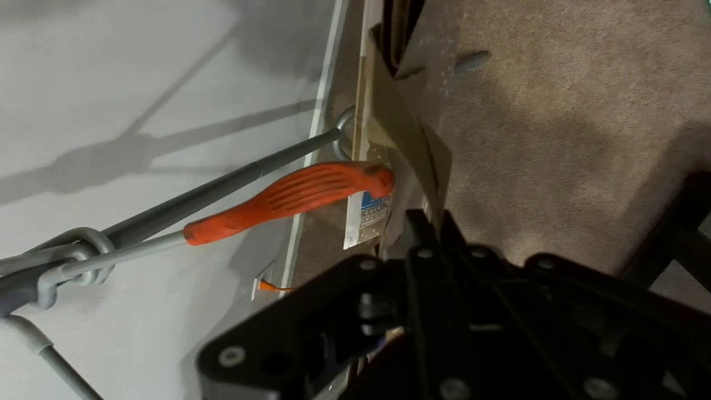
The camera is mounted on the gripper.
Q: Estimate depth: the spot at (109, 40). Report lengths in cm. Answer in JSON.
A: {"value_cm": 50}
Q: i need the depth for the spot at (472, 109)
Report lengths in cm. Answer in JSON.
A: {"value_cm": 123}
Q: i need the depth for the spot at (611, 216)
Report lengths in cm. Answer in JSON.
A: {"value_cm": 122}
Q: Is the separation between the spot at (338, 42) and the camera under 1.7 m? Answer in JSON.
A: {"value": true}
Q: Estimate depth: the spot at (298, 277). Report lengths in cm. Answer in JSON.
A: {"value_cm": 159}
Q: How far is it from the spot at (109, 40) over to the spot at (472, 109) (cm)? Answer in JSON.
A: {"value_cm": 98}
